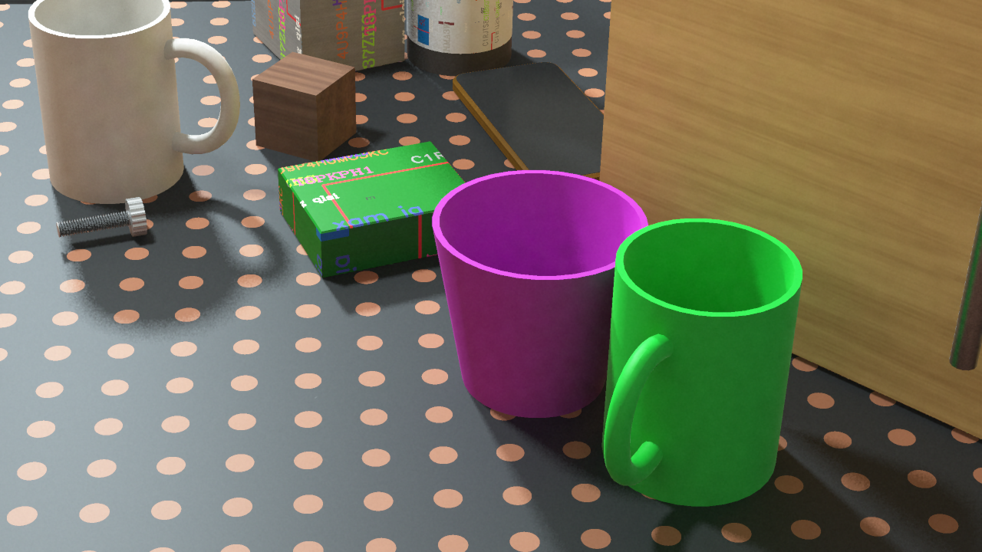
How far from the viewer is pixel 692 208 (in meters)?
0.774

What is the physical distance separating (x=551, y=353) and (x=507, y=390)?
0.030 metres

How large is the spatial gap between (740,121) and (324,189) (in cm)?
21.9

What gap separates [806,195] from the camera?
28.66 inches

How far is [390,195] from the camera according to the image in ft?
2.741

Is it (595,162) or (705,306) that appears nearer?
(705,306)

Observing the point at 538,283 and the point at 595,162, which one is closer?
the point at 538,283

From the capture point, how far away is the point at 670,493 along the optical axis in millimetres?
679

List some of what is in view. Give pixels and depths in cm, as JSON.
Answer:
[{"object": "cup", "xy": [532, 318], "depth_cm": 68.8}, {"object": "bolt", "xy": [109, 221], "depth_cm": 83.8}]

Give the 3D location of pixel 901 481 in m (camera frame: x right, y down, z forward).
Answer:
(0.170, 0.085, 0.697)

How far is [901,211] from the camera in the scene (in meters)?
0.699

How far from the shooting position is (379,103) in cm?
98.1

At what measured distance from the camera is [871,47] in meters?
0.677

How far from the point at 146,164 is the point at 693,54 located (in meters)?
0.300

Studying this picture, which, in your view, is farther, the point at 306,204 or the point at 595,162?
the point at 595,162

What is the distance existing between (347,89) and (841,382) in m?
0.327

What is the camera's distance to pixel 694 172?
765 millimetres

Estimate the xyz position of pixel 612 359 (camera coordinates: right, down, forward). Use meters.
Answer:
(0.049, 0.034, 0.678)
